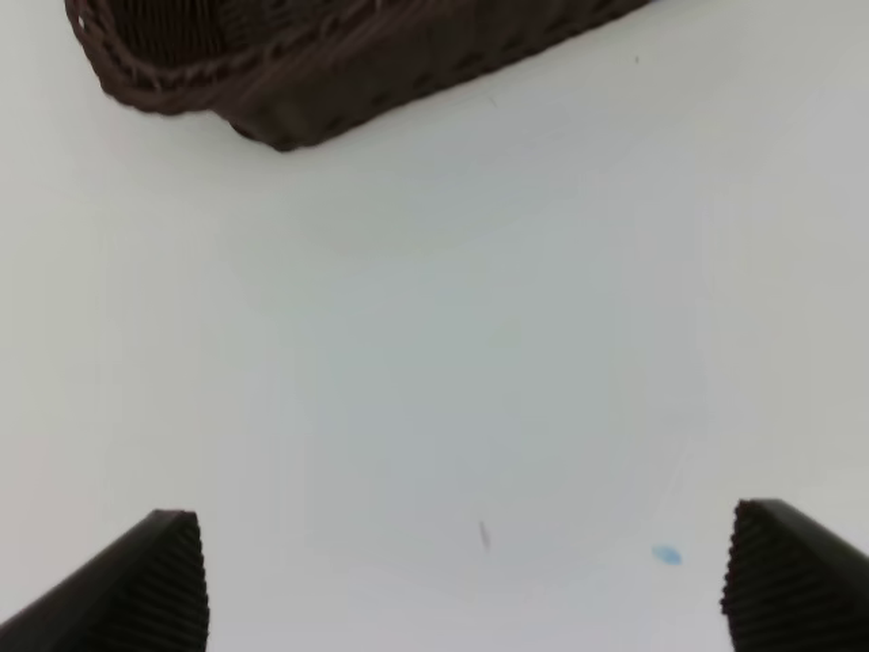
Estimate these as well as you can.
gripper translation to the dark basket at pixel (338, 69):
Left 40 millimetres, then up 46 millimetres, then forward 211 millimetres.
